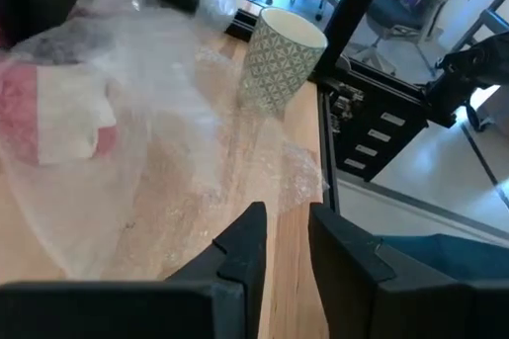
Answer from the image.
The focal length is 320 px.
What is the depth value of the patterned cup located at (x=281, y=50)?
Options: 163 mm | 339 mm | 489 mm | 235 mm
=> 339 mm
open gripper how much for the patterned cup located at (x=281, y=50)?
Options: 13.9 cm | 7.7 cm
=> 7.7 cm
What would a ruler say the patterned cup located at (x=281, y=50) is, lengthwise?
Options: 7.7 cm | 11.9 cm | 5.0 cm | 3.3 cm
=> 11.9 cm
